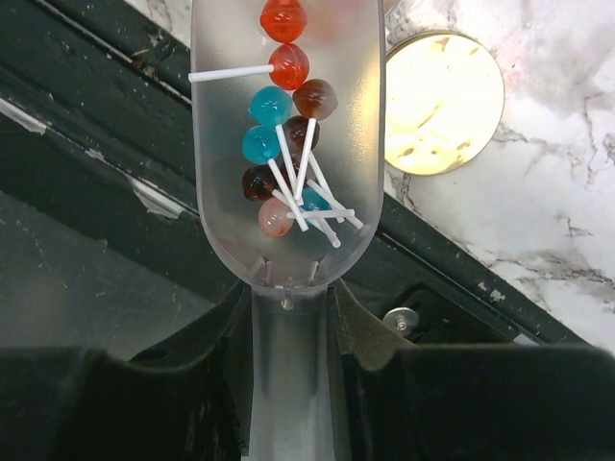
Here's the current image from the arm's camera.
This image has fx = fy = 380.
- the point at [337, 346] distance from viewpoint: 0.079 m
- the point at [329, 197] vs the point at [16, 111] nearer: the point at [329, 197]
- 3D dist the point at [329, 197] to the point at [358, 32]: 0.052 m
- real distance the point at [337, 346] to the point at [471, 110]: 0.196 m
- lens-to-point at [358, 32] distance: 0.116 m
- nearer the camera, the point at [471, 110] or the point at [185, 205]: the point at [471, 110]
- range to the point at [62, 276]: 0.290 m
